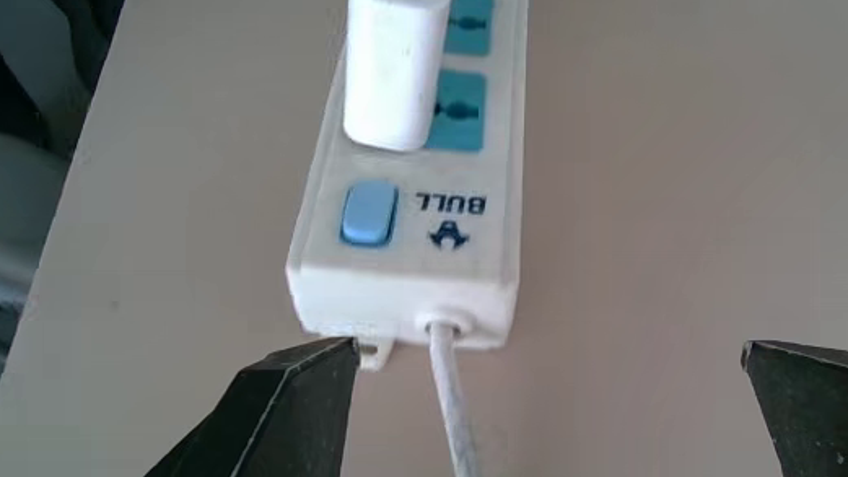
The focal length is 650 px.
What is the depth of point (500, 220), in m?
0.17
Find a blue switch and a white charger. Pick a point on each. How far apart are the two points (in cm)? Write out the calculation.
Blue switch: at (368, 214), depth ≈ 16.2 cm
White charger: at (394, 28), depth ≈ 14.6 cm
Offset in the image plane ≈ 4.2 cm
Depth offset = 16.2 − 14.6 = 1.6 cm
Straight-line distance = √(offset in the image plane² + depth offset²) = √(4.2² + 1.6²) = 4.5 cm
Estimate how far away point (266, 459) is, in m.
0.07
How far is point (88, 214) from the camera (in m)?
0.20
